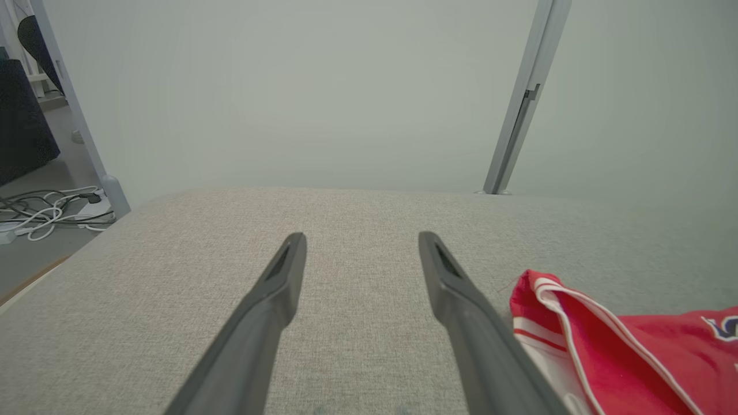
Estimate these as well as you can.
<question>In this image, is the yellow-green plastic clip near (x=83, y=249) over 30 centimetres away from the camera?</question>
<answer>This photo doesn't show any yellow-green plastic clip.</answer>
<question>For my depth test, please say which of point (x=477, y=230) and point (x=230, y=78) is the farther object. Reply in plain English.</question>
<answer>Point (x=230, y=78) lies farther out.</answer>
